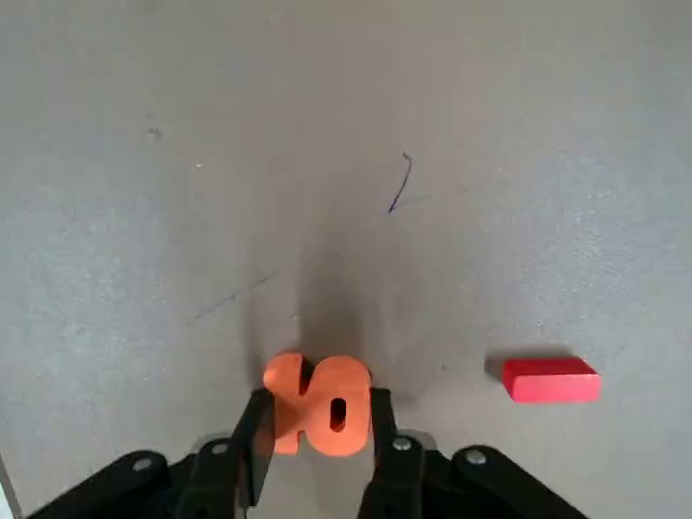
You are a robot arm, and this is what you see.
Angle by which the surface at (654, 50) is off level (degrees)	0
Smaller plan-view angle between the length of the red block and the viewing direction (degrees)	87
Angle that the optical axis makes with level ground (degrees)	76
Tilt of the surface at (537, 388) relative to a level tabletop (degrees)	4
